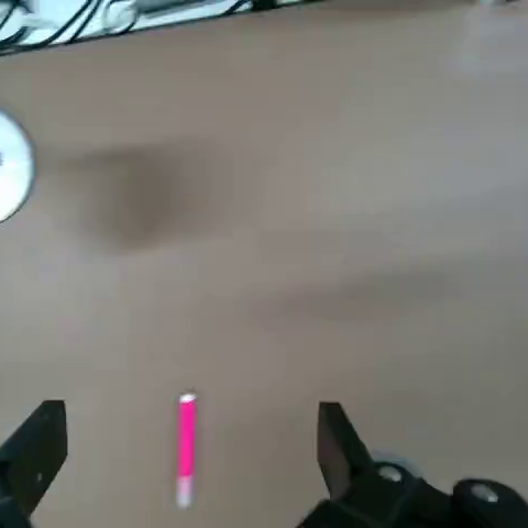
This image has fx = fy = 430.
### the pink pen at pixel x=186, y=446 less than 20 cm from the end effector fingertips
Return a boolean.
false

